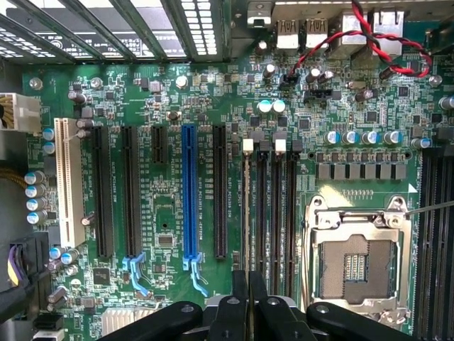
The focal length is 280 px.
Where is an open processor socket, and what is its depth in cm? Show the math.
Position in the image: (354, 266)
Endpoints: (303, 258), (409, 261)
Apparent size = sqrt((409 - 303)^2 + (261 - 258)^2) = 106 px
Real size ≈ 7.6 cm
Distance = focal length * real size / apparent size = 280 * 7.6 / 106 = 20.1 cm
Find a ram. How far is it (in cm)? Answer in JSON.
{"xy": [245, 214], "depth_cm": 19.6}
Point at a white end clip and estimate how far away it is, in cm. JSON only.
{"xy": [247, 145], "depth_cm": 17.5}
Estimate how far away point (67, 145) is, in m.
0.181
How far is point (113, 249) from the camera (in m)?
0.201
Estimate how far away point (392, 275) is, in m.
0.198
